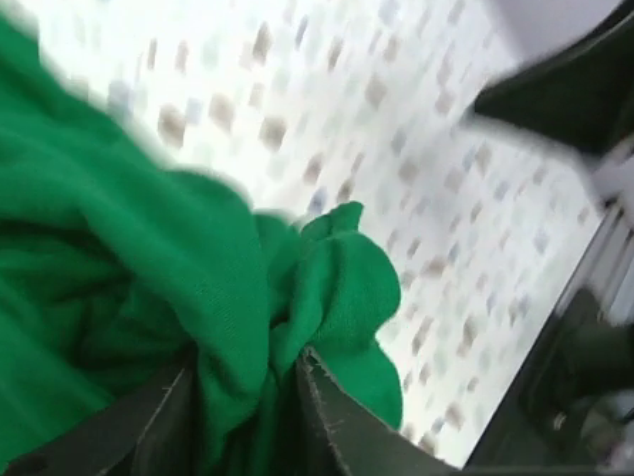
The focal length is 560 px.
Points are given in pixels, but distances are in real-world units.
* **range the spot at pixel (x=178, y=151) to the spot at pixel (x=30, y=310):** 195 millimetres.
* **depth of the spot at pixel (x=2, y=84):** 237 millimetres.
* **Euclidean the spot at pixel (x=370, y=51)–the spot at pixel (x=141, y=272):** 415 millimetres.
